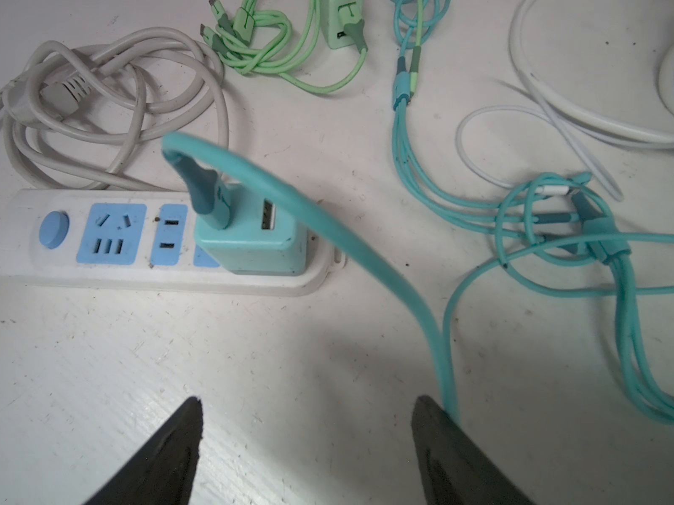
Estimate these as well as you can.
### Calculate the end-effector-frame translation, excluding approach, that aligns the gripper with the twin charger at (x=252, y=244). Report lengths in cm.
2.0 to the left and 4.1 up

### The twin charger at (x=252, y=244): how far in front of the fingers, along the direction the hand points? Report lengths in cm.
3.3

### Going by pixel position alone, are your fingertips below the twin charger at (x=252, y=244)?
yes

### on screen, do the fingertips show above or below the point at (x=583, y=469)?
above

